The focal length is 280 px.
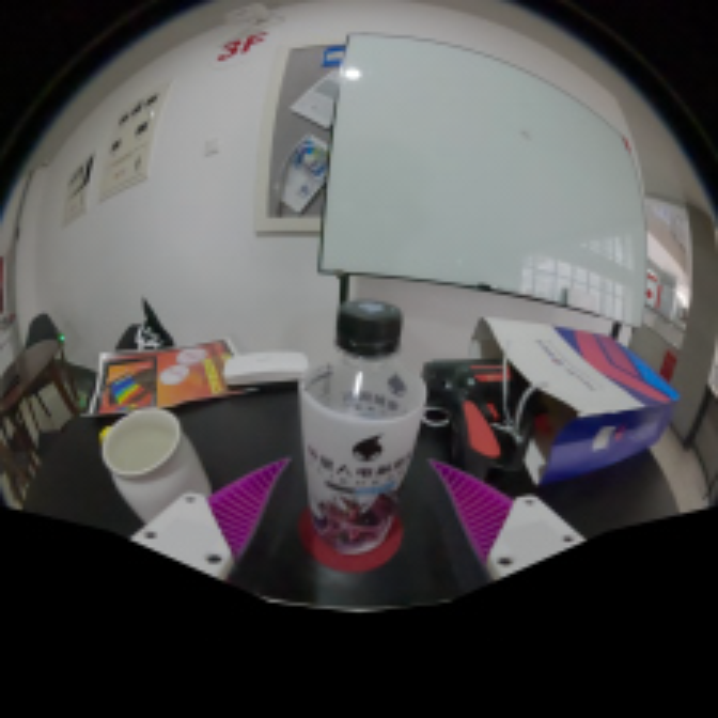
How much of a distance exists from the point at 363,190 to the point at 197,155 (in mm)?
962

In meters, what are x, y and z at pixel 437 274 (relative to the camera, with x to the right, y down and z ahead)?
(0.193, -0.208, 0.656)

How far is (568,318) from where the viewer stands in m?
1.086

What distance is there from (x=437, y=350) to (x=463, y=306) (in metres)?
0.230

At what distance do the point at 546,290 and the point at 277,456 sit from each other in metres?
0.774

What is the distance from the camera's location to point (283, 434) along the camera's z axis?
317 mm

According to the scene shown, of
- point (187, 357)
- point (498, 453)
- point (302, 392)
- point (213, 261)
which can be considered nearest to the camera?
point (302, 392)

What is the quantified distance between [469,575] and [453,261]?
2.141 feet

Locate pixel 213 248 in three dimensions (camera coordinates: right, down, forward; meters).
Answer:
(-0.659, -0.494, 1.069)

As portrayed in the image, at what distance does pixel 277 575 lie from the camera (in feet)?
0.532

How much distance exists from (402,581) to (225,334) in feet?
4.323

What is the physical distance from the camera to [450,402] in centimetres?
33.7

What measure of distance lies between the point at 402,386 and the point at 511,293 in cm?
66.1

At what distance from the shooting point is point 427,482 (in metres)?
0.267

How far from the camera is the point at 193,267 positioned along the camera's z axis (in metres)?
1.109

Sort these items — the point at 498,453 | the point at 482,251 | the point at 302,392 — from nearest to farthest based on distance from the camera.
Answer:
the point at 302,392 < the point at 498,453 < the point at 482,251

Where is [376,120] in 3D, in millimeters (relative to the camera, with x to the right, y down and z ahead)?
(44, -612, 520)

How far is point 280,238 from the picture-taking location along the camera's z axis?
1.053 m

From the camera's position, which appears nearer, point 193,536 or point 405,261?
point 193,536

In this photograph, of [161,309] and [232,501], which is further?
[161,309]

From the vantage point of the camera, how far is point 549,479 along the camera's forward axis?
24.5 centimetres

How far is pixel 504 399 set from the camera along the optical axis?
1.080 ft

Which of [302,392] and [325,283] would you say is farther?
[325,283]
